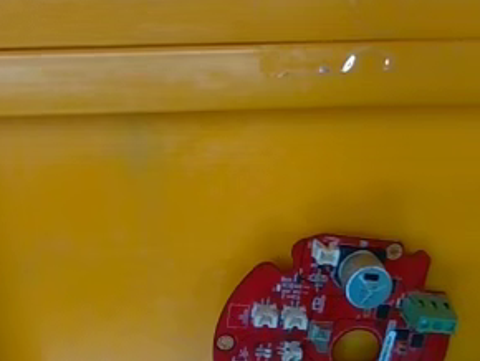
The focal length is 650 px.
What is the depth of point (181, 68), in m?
0.154
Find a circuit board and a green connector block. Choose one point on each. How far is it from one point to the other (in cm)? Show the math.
Circuit board: at (275, 345), depth ≈ 24.2 cm
Green connector block: at (422, 312), depth ≈ 23.5 cm
Gap in the image plane ≈ 5.5 cm
Depth gap = 24.2 - 23.5 = 0.7 cm
Distance = √(gap in the image plane² + depth gap²) = √(5.5² + 0.7²) = 5.5 cm
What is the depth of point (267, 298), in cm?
23.3
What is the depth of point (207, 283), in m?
0.246
